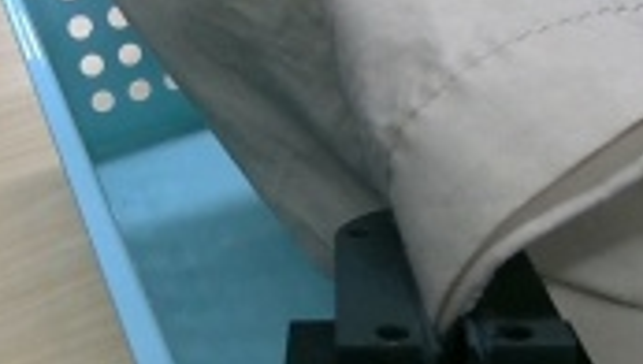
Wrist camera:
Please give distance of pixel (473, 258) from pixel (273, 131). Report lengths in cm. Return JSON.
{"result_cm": 5.9}
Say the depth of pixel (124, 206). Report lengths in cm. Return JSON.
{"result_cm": 29.9}
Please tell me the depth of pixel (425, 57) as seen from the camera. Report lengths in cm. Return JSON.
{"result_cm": 9.2}
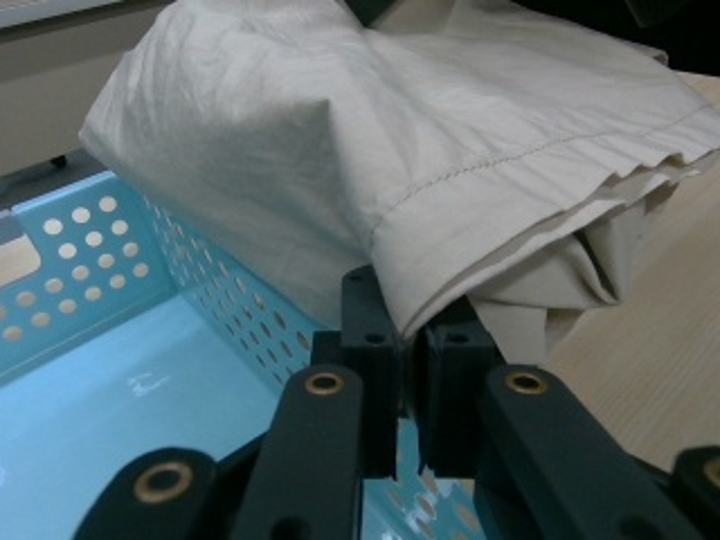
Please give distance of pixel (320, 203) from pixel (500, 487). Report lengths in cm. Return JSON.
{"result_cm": 7.4}
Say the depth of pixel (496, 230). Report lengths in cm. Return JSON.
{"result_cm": 9.0}
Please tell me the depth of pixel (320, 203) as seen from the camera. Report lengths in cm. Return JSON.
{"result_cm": 11.9}
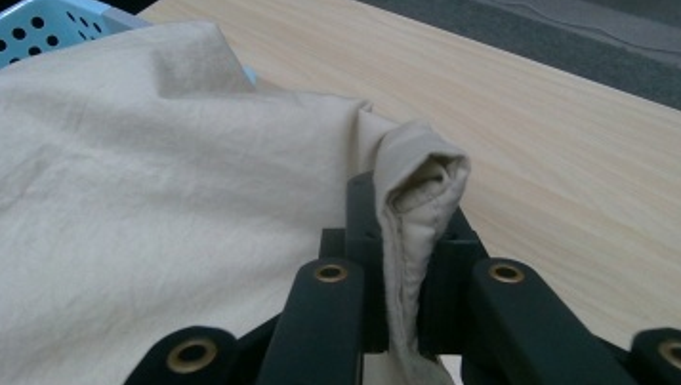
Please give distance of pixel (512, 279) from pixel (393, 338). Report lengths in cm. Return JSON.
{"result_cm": 2.4}
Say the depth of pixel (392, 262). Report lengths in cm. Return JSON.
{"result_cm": 7.9}
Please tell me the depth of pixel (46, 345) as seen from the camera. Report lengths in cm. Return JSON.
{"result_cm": 17.1}
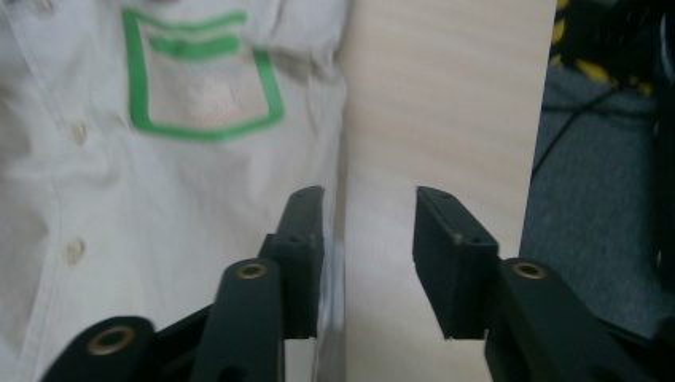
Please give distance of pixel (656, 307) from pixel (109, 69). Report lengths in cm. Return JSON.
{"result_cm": 119.9}
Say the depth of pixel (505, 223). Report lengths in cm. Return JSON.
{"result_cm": 20.6}
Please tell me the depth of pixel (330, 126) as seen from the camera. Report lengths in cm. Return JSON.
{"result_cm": 21.5}
